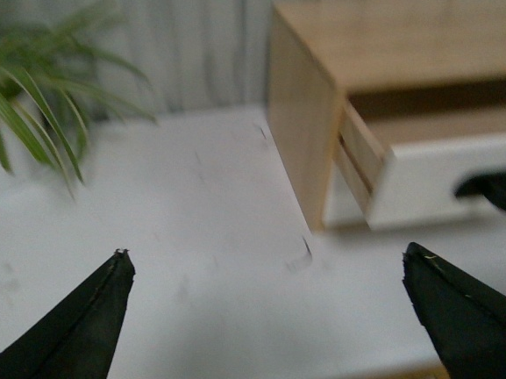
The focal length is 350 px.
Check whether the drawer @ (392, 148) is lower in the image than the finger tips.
No
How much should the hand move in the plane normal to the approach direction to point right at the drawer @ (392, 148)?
Right: 111 millimeters; down: 40 millimeters
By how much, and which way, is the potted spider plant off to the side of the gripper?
Left: 254 millimeters
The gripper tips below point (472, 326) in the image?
No
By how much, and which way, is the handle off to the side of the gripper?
Right: 193 millimeters
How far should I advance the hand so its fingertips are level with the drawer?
147 millimeters
